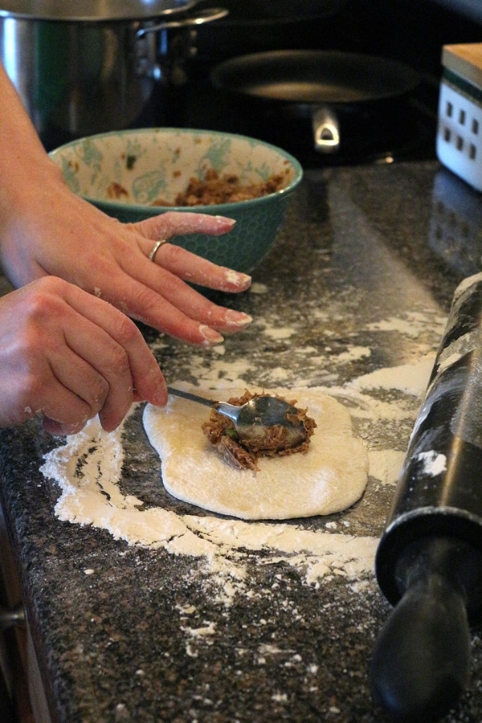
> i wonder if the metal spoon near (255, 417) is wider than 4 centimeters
no
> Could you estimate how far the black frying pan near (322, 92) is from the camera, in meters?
1.322 meters
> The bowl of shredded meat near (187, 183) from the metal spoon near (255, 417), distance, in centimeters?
33.9 centimeters
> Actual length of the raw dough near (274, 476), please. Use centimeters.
13.2 centimeters
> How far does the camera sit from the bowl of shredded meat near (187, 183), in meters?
1.055 meters
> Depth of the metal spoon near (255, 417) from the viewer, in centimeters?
77.8 centimeters
